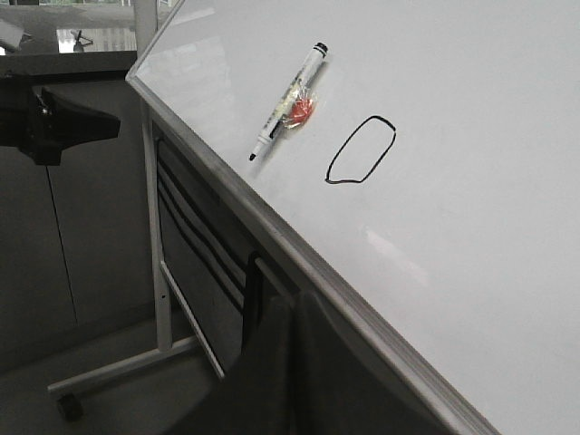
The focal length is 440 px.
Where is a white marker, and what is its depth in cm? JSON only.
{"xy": [317, 54], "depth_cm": 44.4}
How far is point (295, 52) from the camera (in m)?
0.505
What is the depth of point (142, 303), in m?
1.345
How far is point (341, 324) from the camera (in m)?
0.344
